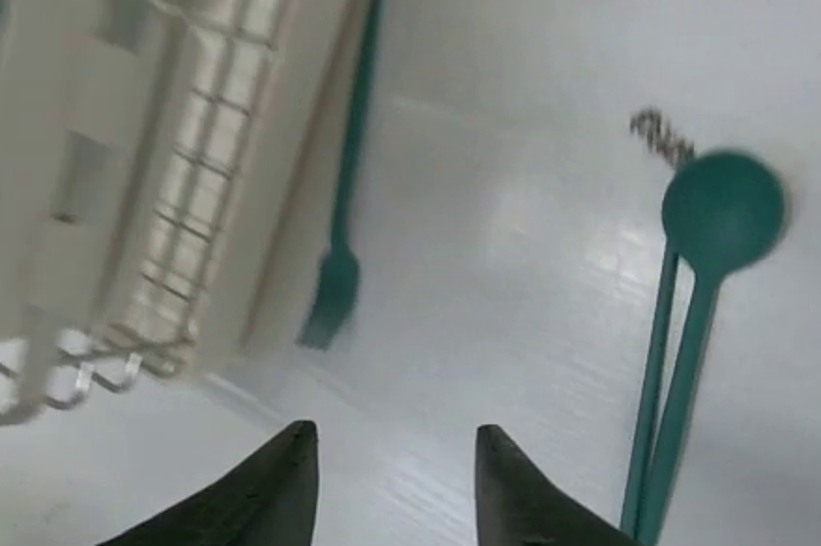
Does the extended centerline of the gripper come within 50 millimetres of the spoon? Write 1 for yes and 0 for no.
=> 0
